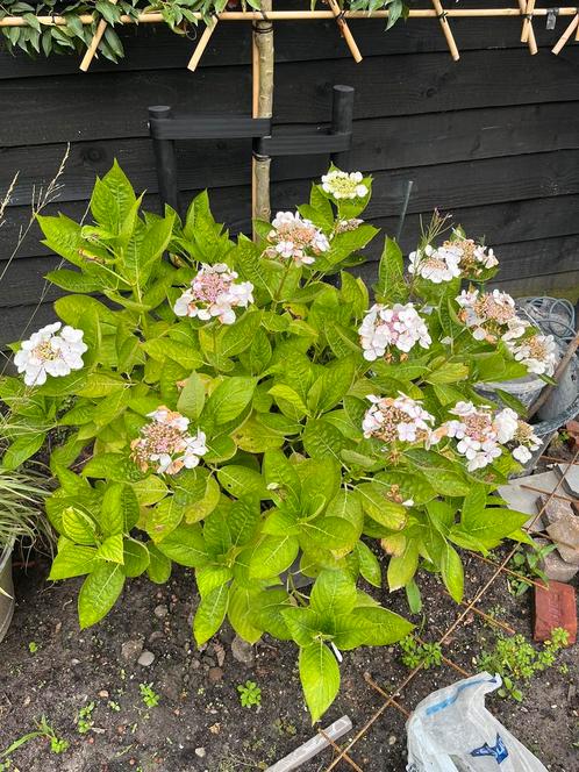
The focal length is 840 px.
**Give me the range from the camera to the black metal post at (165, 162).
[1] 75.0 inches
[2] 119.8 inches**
1

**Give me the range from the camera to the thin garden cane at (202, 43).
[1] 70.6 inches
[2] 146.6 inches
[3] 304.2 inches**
1

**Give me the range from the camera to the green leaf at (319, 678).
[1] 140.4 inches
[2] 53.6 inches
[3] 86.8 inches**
2

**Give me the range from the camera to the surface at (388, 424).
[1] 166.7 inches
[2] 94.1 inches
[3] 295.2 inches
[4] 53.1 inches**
4

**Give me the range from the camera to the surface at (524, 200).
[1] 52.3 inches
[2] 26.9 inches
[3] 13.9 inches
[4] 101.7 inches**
4

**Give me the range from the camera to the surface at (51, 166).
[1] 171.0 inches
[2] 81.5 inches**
2

